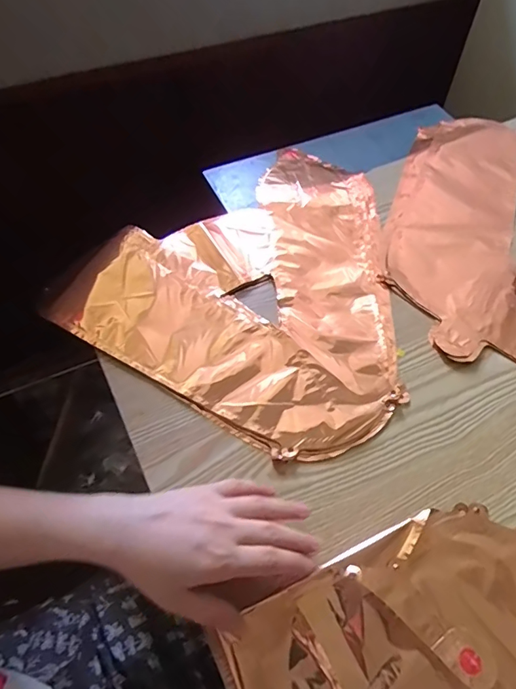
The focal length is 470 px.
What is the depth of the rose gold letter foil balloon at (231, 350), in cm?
52.5
